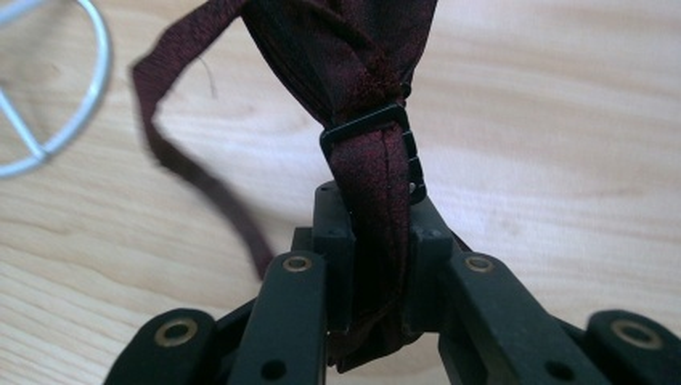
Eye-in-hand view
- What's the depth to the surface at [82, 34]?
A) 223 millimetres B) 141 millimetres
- A) 223 millimetres
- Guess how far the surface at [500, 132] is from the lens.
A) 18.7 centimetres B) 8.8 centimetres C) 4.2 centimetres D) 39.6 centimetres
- A) 18.7 centimetres
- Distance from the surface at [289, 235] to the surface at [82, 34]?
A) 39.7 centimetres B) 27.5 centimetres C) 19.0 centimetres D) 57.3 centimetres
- C) 19.0 centimetres
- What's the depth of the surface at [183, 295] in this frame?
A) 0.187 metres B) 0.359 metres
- A) 0.187 metres
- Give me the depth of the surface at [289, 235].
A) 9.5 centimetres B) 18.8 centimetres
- B) 18.8 centimetres
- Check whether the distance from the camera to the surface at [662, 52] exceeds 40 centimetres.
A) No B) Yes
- A) No
